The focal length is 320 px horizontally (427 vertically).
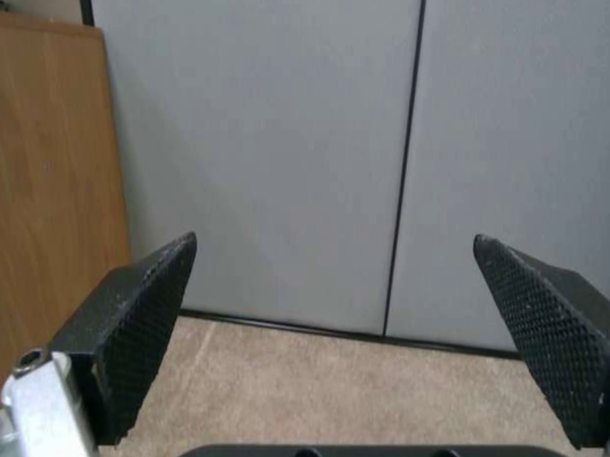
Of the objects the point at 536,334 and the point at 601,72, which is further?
the point at 601,72

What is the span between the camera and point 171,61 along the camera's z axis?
54.6 cm

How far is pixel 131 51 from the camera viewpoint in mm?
550

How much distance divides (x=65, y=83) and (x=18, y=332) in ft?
0.918

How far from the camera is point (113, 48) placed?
1.811 feet

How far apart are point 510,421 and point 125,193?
2.544ft

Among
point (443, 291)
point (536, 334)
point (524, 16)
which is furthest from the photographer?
point (443, 291)

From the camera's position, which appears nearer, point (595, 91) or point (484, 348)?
point (595, 91)

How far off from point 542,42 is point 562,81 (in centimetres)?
5.5

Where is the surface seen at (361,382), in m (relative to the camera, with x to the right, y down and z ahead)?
(0.104, 0.213, 0.592)

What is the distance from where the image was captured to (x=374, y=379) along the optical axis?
0.599 m

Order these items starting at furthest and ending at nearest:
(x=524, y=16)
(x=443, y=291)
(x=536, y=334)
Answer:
(x=443, y=291) → (x=524, y=16) → (x=536, y=334)

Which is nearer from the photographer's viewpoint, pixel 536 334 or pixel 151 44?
pixel 536 334

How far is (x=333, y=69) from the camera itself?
1.687 feet

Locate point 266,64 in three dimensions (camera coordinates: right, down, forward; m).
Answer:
(-0.062, -0.203, 0.526)

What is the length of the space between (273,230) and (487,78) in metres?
0.407

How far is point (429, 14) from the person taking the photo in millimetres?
470

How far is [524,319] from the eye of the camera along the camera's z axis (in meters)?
0.094

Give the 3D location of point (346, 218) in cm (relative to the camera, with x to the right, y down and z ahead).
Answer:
(7.7, -1.5, 59.9)

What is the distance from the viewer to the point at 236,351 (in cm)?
63.8

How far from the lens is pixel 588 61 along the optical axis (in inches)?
17.91

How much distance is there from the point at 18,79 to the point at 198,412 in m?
0.433

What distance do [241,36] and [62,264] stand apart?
1.300ft
